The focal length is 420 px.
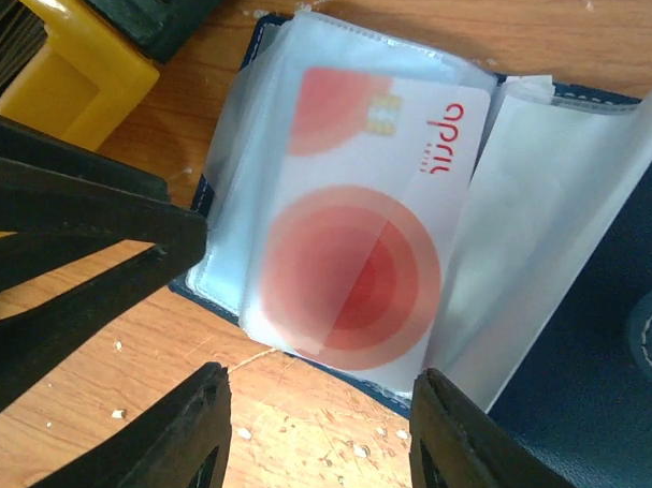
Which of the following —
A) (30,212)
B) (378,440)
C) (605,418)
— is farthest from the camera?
(378,440)

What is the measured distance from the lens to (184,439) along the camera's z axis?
6.6 cm

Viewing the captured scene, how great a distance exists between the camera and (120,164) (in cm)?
13.1

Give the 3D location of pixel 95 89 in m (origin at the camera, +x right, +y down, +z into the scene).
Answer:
(-0.071, -0.047, 0.126)

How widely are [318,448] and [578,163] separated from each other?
0.378ft

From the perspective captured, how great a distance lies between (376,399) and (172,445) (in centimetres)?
8.0

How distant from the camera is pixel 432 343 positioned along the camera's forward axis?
0.386ft

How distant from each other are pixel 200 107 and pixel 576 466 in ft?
0.543

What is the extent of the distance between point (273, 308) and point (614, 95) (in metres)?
0.110

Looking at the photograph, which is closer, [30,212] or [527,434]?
[30,212]

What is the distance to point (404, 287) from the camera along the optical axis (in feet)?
0.385

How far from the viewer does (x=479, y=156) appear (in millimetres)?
114

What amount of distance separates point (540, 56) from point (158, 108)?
13.5 cm

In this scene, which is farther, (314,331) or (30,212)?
(314,331)

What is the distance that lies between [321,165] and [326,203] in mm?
11

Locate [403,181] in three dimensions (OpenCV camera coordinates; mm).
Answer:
(21, -17, 117)

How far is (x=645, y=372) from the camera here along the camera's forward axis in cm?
10.8

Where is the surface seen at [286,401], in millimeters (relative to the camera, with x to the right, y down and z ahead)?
(-14, 54, 143)

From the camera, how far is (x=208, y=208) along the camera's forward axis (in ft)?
0.473

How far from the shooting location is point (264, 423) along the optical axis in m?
0.145

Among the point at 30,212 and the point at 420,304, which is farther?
the point at 420,304

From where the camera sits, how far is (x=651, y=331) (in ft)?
0.352

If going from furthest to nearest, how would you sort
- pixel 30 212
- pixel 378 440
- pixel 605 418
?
pixel 378 440 → pixel 605 418 → pixel 30 212
